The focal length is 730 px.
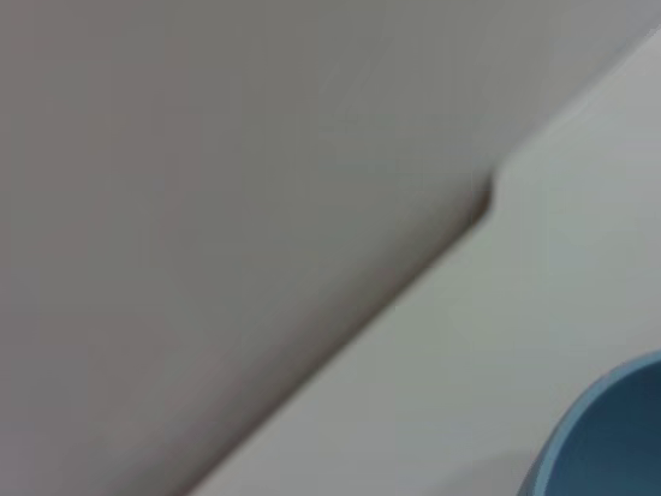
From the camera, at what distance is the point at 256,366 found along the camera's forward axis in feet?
1.339

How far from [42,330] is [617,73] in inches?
17.82

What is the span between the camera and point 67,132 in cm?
26.0

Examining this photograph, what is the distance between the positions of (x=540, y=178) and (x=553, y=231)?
0.051 metres

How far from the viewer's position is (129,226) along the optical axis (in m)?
0.298

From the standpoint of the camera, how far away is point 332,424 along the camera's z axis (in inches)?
14.85

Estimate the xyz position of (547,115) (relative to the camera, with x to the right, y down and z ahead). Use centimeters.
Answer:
(15.5, -9.5, 53.3)

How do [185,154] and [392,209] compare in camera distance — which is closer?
[185,154]

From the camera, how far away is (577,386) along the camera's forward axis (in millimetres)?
372

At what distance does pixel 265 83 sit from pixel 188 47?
4.6cm

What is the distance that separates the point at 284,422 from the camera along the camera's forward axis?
0.382 meters

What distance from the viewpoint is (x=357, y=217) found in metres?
0.417

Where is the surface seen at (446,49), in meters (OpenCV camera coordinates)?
(0.064, -0.109, 0.408)

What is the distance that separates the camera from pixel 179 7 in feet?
0.888

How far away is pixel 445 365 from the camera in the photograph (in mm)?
392

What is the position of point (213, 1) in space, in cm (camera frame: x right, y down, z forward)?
(-4.5, -9.4, 28.1)

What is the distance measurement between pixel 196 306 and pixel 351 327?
13.9 cm

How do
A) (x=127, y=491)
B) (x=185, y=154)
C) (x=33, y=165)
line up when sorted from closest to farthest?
(x=33, y=165), (x=185, y=154), (x=127, y=491)

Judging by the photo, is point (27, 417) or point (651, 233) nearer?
point (27, 417)

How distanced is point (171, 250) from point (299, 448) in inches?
4.89

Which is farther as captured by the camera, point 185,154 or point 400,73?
point 400,73

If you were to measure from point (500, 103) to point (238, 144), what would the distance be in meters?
0.222

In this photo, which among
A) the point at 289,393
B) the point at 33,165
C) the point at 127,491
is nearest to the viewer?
the point at 33,165
